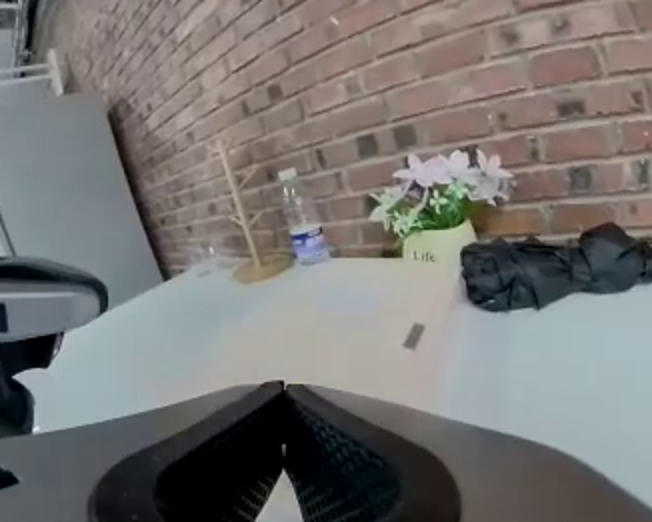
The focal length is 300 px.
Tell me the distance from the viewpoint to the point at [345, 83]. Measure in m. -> 0.527 meters
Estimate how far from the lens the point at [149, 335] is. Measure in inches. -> 21.5 inches
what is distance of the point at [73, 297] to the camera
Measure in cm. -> 14.2 centimeters
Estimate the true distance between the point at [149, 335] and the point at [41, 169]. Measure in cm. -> 77.0 centimeters
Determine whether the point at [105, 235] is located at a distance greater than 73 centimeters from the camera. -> yes
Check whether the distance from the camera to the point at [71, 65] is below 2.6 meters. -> yes
